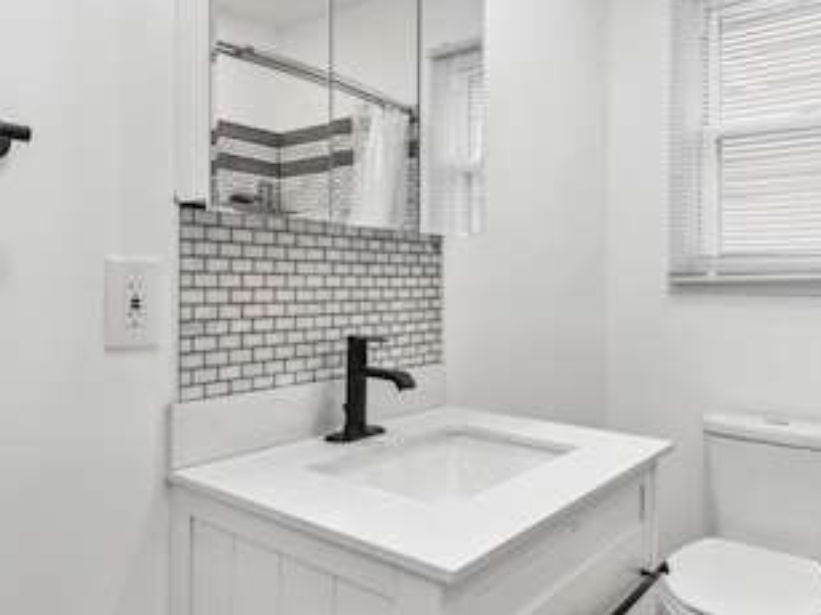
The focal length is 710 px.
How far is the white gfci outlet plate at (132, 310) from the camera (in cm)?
108.5
